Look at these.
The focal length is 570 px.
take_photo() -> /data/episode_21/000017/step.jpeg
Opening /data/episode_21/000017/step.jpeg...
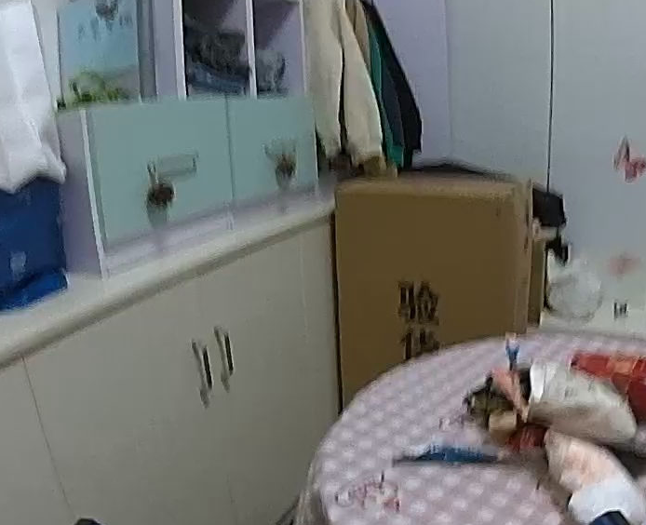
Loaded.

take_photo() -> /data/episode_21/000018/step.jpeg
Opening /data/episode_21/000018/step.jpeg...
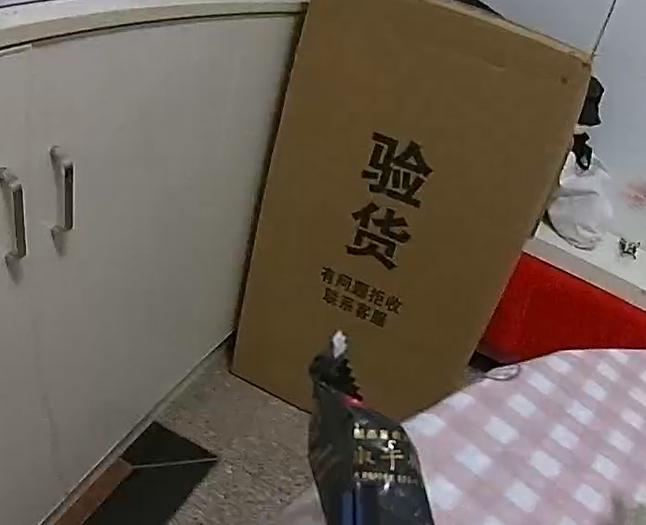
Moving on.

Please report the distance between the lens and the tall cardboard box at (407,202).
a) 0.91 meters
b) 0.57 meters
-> a
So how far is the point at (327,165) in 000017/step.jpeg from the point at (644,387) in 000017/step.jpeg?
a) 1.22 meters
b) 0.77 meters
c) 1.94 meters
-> a
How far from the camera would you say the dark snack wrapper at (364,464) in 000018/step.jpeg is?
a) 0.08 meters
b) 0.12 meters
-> b
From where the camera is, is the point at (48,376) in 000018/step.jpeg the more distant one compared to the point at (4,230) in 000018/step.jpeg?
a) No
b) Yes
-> b
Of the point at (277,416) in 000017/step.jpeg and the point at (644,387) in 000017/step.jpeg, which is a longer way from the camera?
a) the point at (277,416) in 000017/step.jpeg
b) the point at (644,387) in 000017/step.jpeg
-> a
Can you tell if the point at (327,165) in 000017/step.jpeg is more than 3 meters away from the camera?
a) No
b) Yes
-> a
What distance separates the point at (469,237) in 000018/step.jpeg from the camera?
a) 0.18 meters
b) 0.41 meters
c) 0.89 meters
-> c
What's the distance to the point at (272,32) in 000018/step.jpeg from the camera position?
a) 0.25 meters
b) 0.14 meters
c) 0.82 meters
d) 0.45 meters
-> c
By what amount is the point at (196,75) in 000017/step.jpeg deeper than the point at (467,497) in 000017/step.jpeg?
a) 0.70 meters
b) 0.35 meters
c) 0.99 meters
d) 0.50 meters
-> a
